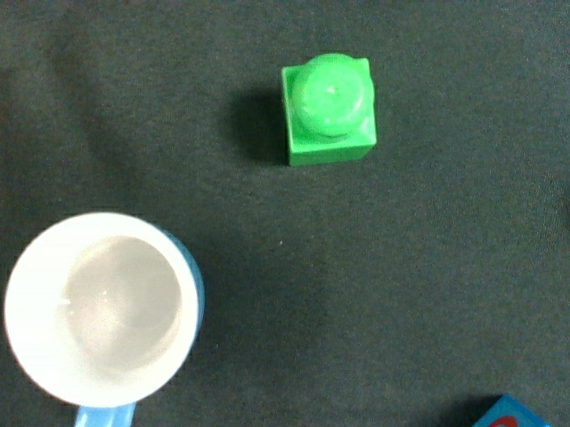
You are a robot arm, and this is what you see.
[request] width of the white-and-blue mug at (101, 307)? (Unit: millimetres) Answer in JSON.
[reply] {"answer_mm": 61}
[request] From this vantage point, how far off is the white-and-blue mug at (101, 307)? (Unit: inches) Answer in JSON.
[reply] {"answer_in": 8}
